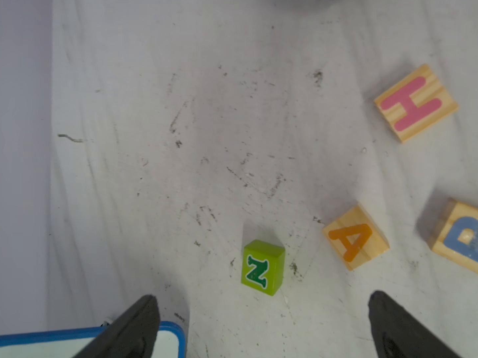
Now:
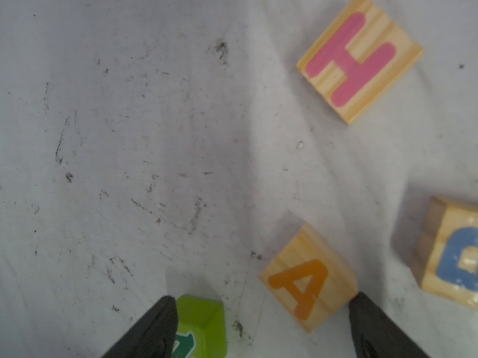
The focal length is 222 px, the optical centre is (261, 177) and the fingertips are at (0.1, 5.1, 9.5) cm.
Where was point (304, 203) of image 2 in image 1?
[359, 189]
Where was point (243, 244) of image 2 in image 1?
[308, 210]
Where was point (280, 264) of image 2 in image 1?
[339, 224]
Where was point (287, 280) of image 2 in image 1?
[342, 234]
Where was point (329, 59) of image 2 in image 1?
[397, 101]
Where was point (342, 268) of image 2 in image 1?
[380, 234]
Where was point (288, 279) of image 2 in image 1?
[343, 234]
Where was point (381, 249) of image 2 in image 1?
[408, 227]
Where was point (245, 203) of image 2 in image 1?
[315, 182]
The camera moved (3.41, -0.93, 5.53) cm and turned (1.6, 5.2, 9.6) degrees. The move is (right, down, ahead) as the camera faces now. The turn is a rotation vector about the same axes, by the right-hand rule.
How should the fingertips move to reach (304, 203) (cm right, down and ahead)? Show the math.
In image 1: (359, 189)
Lens distortion: small
Corrected for the turn = (359, 189) rotated by (-1.6, -5.2, -9.6) degrees = (337, 180)
Parallax in x = 337 − 304 = 33 px
Pixels from centre = 337 − 261 = 76 px
Depth = (focal length × move right − pixels from centre × move ahead) ÷ parallax = (222 × 3.41 − 76 × 5.53) ÷ 33 = (757.02 − 420.28) ÷ 33 = 336.74 ÷ 33 = 10.2 cm
Right of the camera = (x − centre x) × depth ÷ focal length = (304 − 261) × 10.2 ÷ 222 = 2.0 cm
Down from the camera = (y − centre y) × depth ÷ focal length = (203 − 177) × 10.2 ÷ 222 = 1.2 cm
Offset = (right, down, depth) − fingertips = (2.0, 1.2, 10.2) − (0.1, 5.1, 9.5) = (1.9, -3.9, 0.7) cm
Between the fingers? no
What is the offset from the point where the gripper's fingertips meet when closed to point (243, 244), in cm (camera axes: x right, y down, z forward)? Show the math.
In image 1: (308, 210)
Lens distortion: small
Corrected for the turn = (308, 210) rotated by (-1.6, -5.2, -9.6) degrees = (293, 209)
Parallax in x = 293 − 243 = 50 px
Pixels from centre = 293 − 261 = 32 px
Depth = (focal length × move right − pixels from centre × move ahead) ÷ parallax = (222 × 3.41 − 32 × 5.53) ÷ 50 = (757.02 − 176.96) ÷ 50 = 580.06 ÷ 50 = 11.6 cm
Right of the camera ≈ -1.0 cm
Down from the camera ≈ 3.3 cm
Offset = (right, down, depth) − fingertips = (-1.0, 3.3, 11.6) − (0.1, 5.1, 9.5) = (-1.1, -1.8, 2.1) cm
Between the fingers? no
